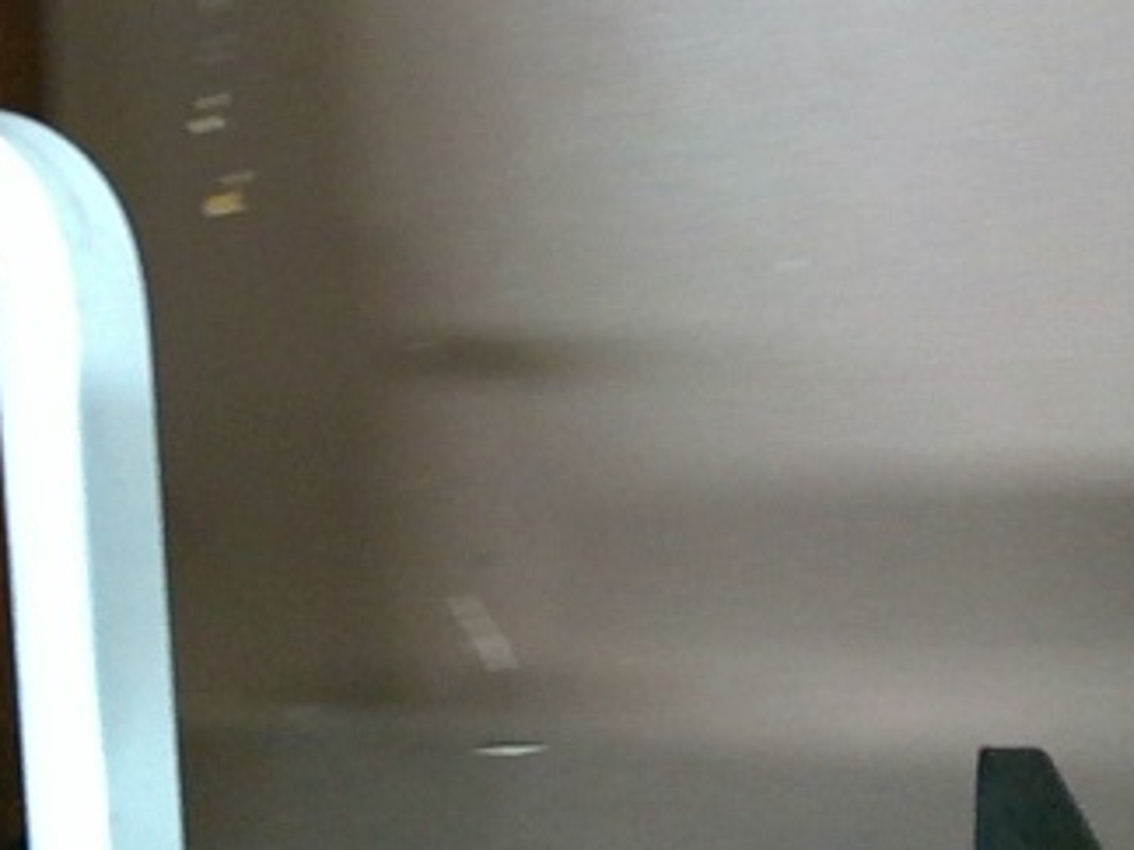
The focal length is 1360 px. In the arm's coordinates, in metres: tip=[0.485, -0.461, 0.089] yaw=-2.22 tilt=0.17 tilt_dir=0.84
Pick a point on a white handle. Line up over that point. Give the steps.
White handle: at (36, 208)
Going straight down, the gripper lands at: (698, 553)
Gap right in the picture ~ -0.031 m
Gap up in the picture ~ 0.072 m
Picture right, in the arm's axes = (cos(yaw), sin(yaw)) = (cos(-2.22), sin(-2.22)) = (-0.605, -0.797)
Picture up, in the arm's axes = (-sin(yaw), cos(yaw)) = (0.797, -0.605)
Move = gap right * picture right + gap up * picture up = -0.031 * (-0.605, -0.797) + 0.072 * (0.797, -0.605) = (0.076, -0.019) m
Goal = tip + move = (0.485, -0.461) + (0.076, -0.019) = (0.561, -0.480) m
Length of the move = sqrt(0.076**2 + (-0.019)**2) = 0.078 m
Lined up before moving (within 0.02 m)? 0.078 >= 0.02, so no
